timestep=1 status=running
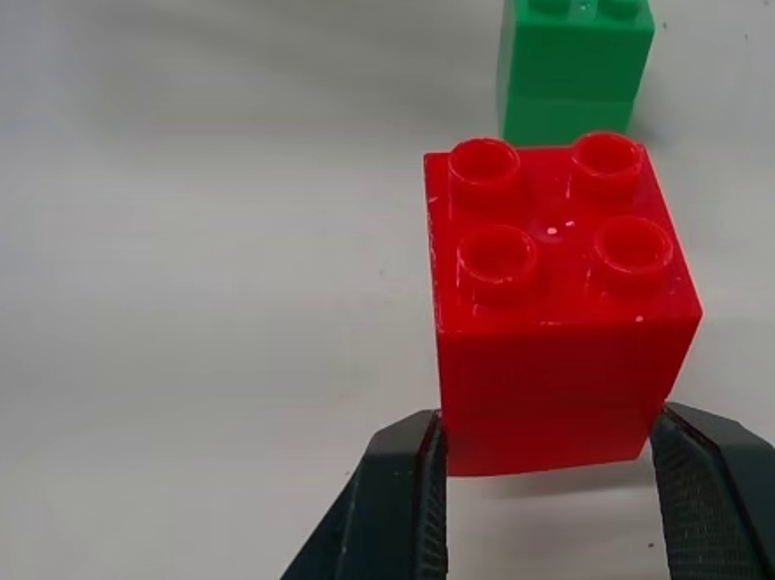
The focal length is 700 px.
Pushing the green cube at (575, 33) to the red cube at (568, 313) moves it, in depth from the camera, closer
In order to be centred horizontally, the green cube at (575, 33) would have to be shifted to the left.
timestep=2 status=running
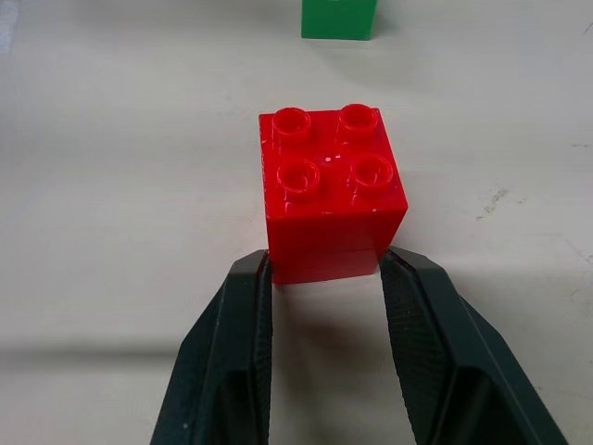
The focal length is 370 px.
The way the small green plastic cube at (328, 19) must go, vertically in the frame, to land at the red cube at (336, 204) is down.
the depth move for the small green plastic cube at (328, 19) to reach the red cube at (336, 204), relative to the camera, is closer
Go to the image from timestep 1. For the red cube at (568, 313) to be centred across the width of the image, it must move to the left.
